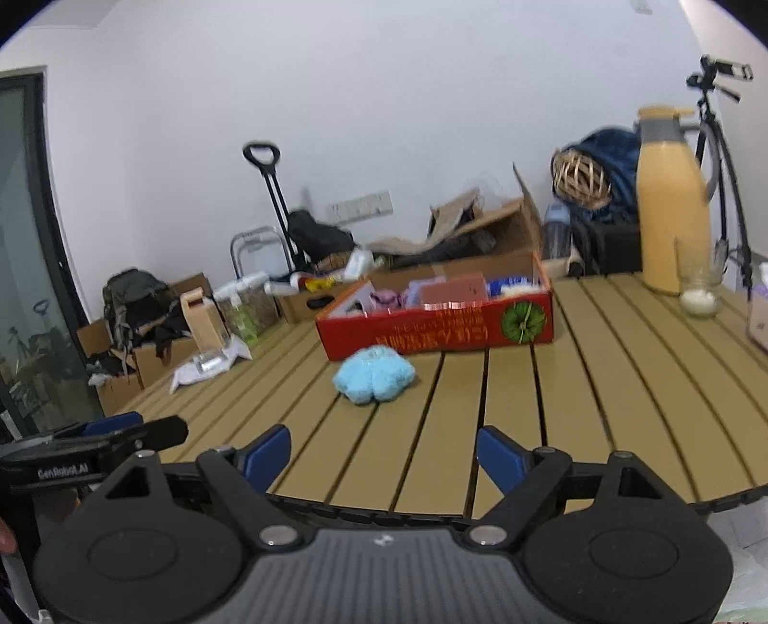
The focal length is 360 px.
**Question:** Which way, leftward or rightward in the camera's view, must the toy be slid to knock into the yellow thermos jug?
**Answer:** rightward

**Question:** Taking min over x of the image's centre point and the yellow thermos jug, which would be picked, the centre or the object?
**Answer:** the centre

